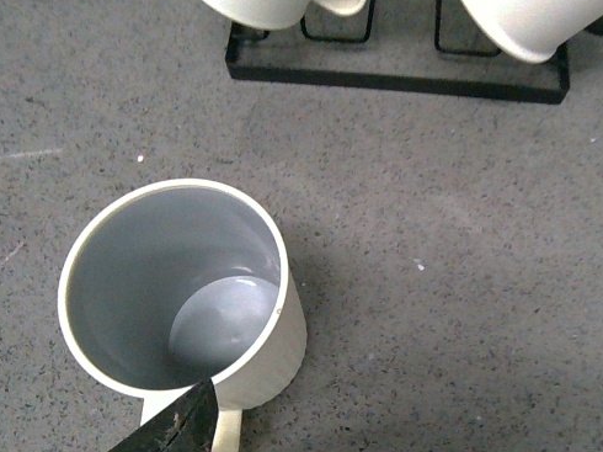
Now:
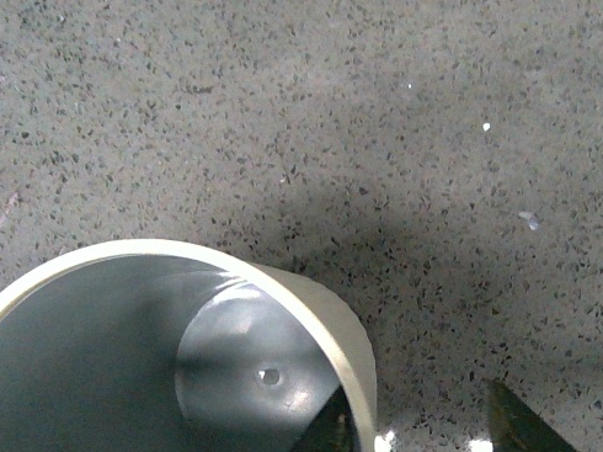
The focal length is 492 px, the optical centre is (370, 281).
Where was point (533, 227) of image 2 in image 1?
[421, 268]
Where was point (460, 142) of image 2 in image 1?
[382, 213]
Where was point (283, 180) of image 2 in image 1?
hidden
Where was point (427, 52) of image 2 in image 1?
[369, 162]
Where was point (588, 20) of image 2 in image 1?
[464, 159]
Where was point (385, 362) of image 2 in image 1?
[315, 340]
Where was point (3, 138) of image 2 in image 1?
[86, 170]
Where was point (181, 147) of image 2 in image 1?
hidden
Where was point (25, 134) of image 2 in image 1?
[102, 170]
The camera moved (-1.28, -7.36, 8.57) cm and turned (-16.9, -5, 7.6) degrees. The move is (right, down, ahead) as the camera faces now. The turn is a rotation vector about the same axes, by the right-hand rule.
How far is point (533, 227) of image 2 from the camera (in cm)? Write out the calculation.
Match in image 1: (421, 268)
Lens distortion: small
With the camera's turn undone = (421, 268) rotated by (16.9, 5, -7.6) degrees = (457, 106)
Shift in y = 106 - 227 = -121 px
Pixels from centre = 106 - 281 = -175 px
Depth = (focal length * move down - pixels from centre * move ahead) / shift = (492 * (-7.36) - (-175) * 8.57) / (-121) = (-3621.12 - (-1499.75)) / (-121) = -2121.37 / (-121) = 17.5 cm
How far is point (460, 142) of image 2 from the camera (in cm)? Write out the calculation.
Match in image 1: (382, 213)
Lens distortion: small
With the camera's turn undone = (382, 213) rotated by (16.9, 5, -7.6) degrees = (408, 49)
Shift in y = 49 - 142 = -93 px
Pixels from centre = 49 - 281 = -232 px
Depth = (focal length * move down - pixels from centre * move ahead) / shift = (492 * (-7.36) - (-232) * 8.57) / (-93) = (-3621.12 - (-1988.24)) / (-93) = -1632.88 / (-93) = 17.6 cm
